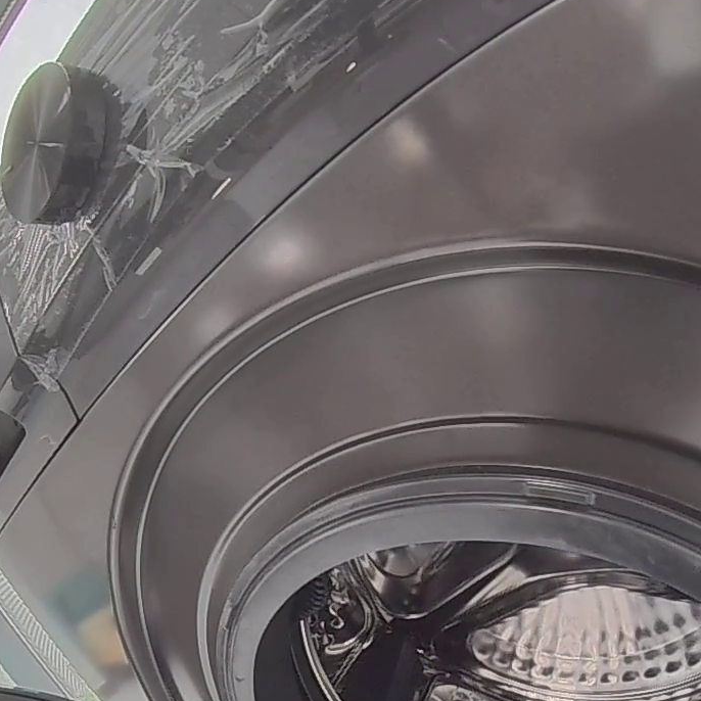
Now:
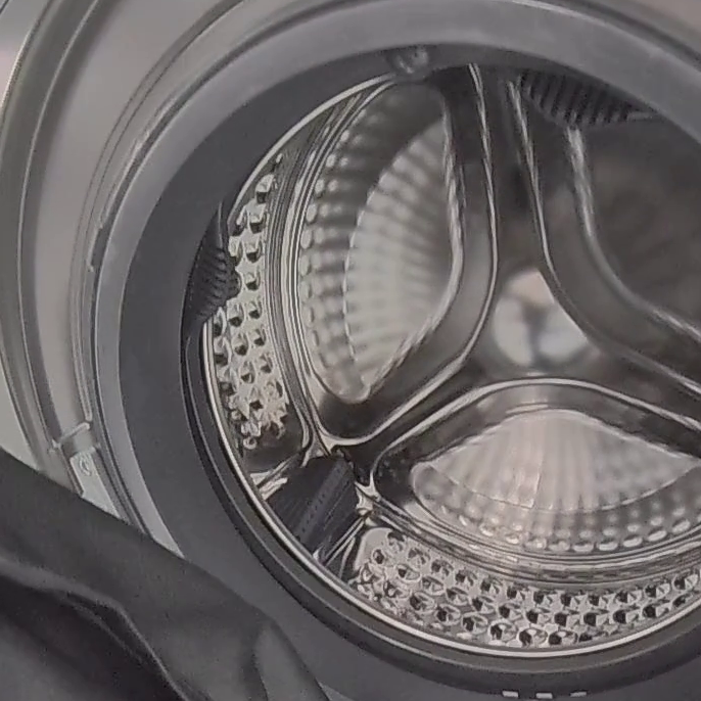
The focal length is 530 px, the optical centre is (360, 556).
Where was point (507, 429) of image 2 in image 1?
[555, 600]
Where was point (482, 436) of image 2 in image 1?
[534, 607]
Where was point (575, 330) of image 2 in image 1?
hidden
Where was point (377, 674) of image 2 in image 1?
out of view
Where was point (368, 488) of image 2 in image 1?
[430, 655]
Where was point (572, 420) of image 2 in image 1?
[614, 591]
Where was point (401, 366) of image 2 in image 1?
[450, 552]
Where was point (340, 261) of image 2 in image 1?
hidden
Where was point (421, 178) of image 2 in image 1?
hidden
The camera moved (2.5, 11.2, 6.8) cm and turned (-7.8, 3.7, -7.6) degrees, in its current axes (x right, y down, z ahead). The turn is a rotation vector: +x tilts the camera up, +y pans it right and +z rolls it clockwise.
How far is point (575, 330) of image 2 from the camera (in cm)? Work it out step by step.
Match in image 1: hidden, so can't triangulate
Depth ≈ 39.0 cm
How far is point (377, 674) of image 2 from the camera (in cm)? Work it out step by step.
Match in image 1: out of view, so can't triangulate
Depth ≈ 32.4 cm
